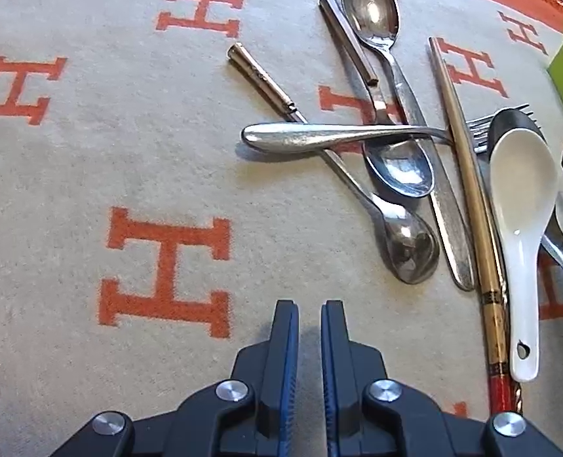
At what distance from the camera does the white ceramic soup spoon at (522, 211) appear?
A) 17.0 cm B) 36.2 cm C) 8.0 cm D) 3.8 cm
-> A)
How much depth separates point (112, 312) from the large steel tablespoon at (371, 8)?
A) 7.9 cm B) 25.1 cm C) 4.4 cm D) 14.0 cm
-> A)
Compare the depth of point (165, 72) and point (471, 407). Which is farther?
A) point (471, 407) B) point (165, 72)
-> B)
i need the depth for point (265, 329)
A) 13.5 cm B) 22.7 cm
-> A)
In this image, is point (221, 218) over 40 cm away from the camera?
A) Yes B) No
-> B)
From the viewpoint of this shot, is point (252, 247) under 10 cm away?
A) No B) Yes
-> A)
